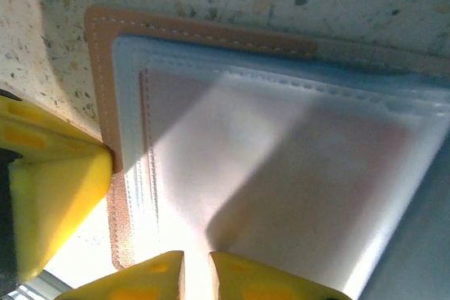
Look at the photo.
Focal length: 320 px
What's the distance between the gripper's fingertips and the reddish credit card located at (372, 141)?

About 5.9 centimeters

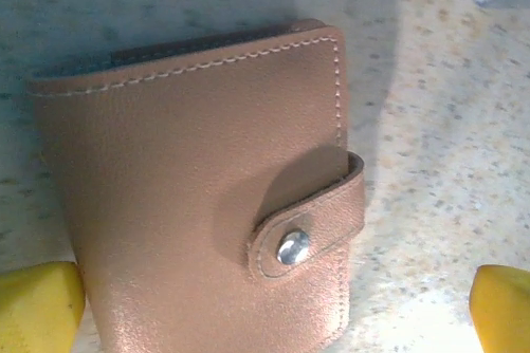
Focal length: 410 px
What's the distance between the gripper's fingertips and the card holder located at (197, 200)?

About 2.6 centimeters

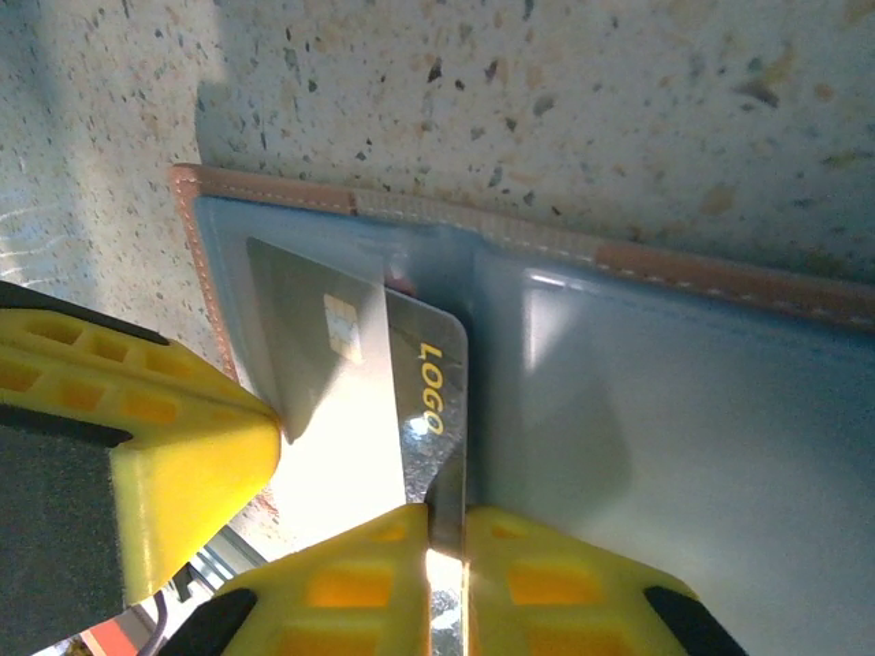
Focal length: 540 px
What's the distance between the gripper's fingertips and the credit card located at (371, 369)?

About 3.1 centimeters

